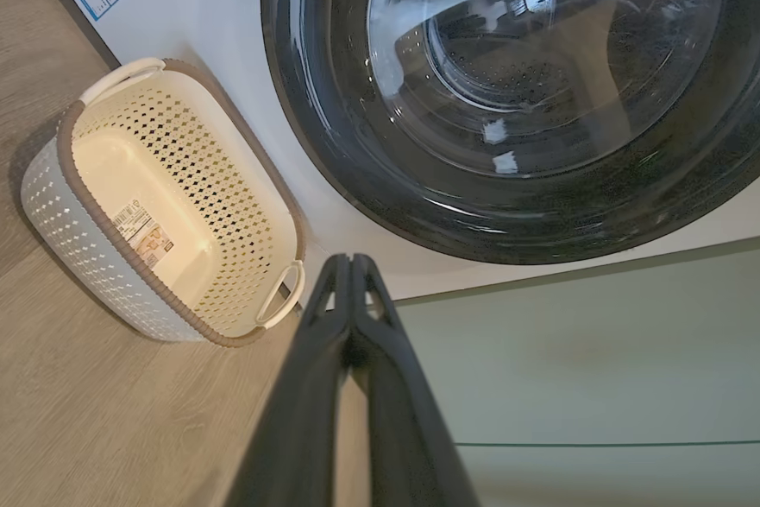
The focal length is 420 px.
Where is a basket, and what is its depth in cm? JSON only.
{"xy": [156, 197], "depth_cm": 56.2}
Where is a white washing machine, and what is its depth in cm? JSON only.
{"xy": [550, 86], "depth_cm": 40.9}
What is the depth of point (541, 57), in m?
0.400
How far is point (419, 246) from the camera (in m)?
0.563
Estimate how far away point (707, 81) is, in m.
0.344
